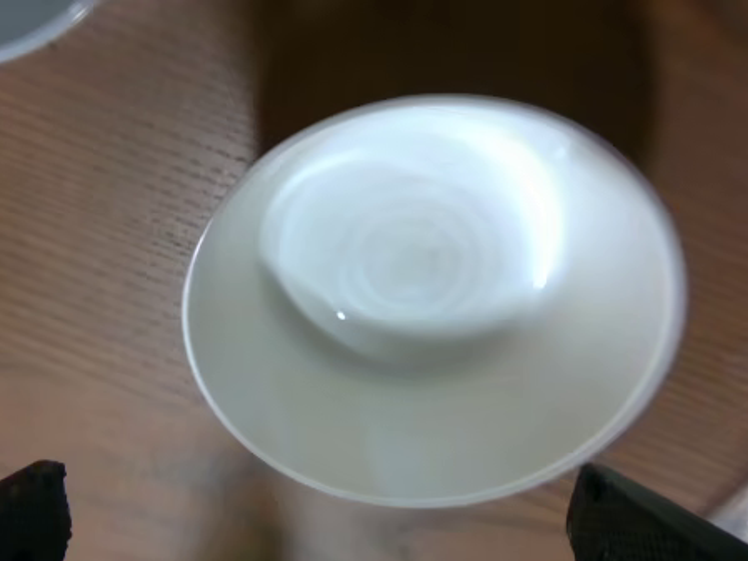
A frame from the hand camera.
gripper approach distance the white bowl @ column 433, row 288	9 cm
sideways move to the white bowl @ column 433, row 288	right by 4 cm
